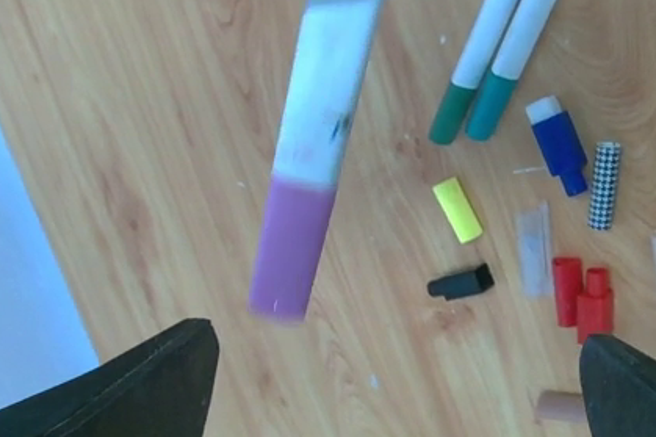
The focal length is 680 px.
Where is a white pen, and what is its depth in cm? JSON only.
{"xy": [536, 5], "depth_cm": 26.3}
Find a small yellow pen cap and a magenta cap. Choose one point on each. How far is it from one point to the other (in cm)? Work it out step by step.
Small yellow pen cap: at (448, 193), depth ≈ 31.9 cm
Magenta cap: at (296, 218), depth ≈ 12.8 cm
Gap across the image ≈ 4.8 cm
Depth gap = 31.9 - 12.8 = 19.1 cm
Distance = √(gap across the image² + depth gap²) = √(4.8² + 19.1²) = 19.7 cm
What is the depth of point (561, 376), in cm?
32.4
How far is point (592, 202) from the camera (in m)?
0.276
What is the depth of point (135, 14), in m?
0.427
